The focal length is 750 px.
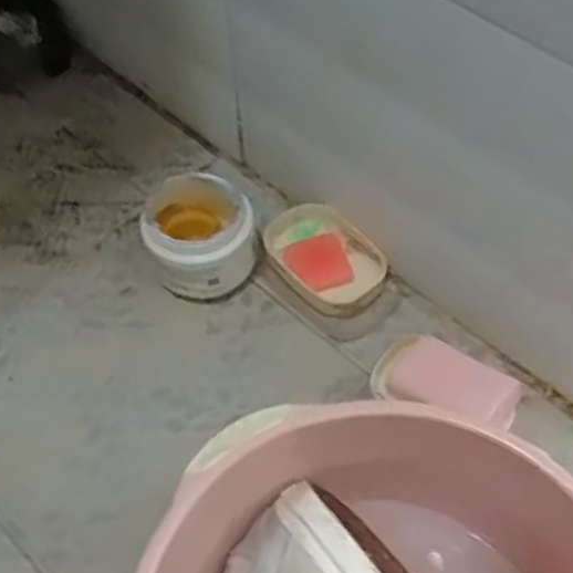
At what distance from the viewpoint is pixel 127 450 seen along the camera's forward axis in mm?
641

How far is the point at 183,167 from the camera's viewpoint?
83.9cm

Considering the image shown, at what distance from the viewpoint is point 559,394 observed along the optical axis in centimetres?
64.3

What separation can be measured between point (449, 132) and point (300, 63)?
160 mm

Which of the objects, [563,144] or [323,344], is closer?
[563,144]

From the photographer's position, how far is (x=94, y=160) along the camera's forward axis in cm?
85.8

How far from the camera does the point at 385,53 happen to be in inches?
21.91

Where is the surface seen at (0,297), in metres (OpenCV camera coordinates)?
(-0.275, 0.011, 0.746)

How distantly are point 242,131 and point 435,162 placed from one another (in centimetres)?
25.8

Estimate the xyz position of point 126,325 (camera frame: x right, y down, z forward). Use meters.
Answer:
(-0.150, 0.037, 0.718)

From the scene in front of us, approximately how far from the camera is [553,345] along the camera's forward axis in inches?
24.49

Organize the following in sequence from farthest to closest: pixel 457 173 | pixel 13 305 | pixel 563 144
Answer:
pixel 13 305, pixel 457 173, pixel 563 144

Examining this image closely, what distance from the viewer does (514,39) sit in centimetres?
46.4

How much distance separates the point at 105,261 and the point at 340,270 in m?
0.235

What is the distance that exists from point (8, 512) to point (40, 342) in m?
0.161

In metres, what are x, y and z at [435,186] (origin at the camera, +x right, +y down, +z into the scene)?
(0.118, -0.079, 0.595)

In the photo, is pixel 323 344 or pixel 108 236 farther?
pixel 108 236

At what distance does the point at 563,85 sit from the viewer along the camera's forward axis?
46.0 cm

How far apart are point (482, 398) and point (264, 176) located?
350mm

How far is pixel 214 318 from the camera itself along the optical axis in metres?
0.722

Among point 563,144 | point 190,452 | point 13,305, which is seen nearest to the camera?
point 563,144

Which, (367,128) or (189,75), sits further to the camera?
(189,75)

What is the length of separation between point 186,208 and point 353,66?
0.744ft
